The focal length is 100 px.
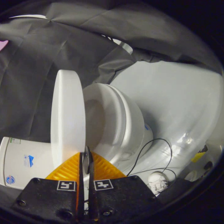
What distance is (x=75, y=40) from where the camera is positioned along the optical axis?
1.977 feet

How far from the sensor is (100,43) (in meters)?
0.72

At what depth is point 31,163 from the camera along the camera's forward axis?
29.3 cm

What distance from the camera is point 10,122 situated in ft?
1.91

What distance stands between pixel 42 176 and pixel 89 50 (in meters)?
1.10

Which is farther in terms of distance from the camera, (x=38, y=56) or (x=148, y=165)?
(x=38, y=56)

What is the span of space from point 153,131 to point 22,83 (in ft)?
3.52

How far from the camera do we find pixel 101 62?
88.9cm

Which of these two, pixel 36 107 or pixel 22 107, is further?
pixel 36 107

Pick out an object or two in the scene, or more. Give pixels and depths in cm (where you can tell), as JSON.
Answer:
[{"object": "tank", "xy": [22, 162], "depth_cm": 26.2}, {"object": "thin black cable", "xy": [171, 154]}, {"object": "seat", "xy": [100, 118]}, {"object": "toilet lid", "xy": [68, 115]}]

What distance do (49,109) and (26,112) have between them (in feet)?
0.78

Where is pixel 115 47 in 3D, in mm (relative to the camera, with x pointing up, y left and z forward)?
(725, -86, 802)

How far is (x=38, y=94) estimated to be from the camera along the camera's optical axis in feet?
2.37

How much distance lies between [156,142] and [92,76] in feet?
2.89

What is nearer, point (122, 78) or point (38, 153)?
point (38, 153)

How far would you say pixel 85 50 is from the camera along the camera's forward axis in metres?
0.72

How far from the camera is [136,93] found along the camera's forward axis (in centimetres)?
74.5

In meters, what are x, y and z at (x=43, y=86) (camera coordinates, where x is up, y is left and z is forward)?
(0.277, 0.598, 0.718)
